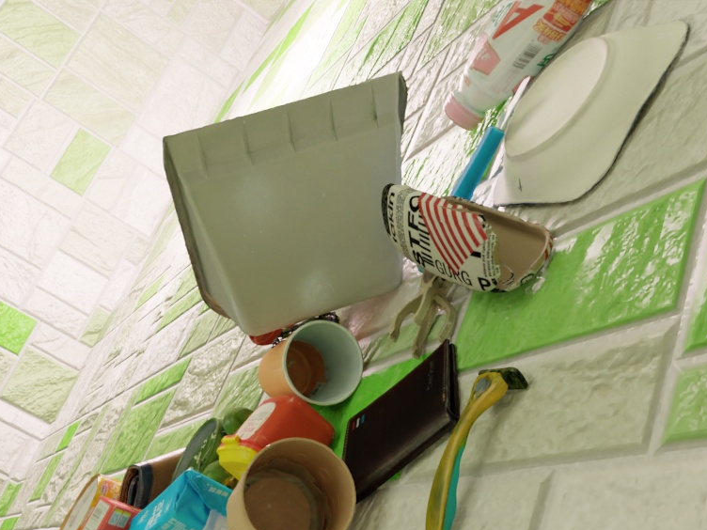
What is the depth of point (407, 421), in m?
0.658
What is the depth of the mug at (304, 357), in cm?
84.1
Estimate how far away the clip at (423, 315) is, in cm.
72.7
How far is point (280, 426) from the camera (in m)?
0.742
